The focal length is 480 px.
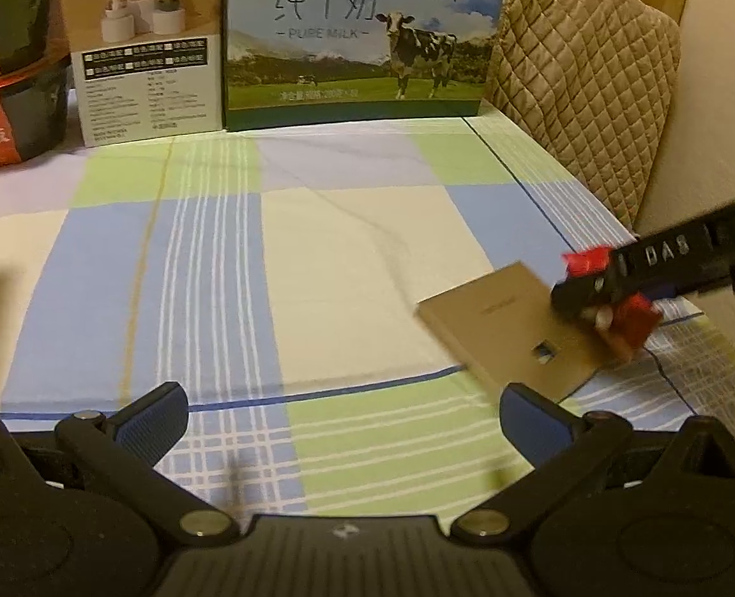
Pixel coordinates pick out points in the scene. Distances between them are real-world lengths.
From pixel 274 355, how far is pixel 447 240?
0.15m

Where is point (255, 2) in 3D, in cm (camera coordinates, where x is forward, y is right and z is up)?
(32.4, -8.9, 23.8)

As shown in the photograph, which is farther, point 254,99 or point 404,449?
point 254,99

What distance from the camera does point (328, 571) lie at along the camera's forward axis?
0.05 metres

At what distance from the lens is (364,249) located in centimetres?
30.0

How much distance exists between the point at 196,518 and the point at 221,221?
265 millimetres

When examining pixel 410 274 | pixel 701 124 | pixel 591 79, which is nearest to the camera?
pixel 410 274

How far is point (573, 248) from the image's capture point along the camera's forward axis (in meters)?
0.33

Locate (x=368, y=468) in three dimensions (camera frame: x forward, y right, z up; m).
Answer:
(0.195, 0.001, -0.072)

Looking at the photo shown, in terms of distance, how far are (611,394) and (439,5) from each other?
0.36 metres

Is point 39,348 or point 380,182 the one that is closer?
point 39,348

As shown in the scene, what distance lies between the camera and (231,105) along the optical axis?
380 millimetres

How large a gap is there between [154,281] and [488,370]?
19.0 centimetres

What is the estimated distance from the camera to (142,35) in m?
0.31

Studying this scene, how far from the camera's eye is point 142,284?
253mm

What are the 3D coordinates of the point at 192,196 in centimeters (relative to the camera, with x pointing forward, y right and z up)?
(31.9, -12.5, 7.2)

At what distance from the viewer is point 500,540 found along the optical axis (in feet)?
0.19

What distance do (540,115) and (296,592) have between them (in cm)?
65.4

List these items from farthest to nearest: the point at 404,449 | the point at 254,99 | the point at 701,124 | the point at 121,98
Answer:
the point at 701,124 → the point at 254,99 → the point at 121,98 → the point at 404,449

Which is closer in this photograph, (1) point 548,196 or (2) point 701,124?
(1) point 548,196

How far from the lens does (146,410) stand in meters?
0.11

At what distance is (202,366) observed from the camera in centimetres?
22.0

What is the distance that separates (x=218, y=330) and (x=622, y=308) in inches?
8.62
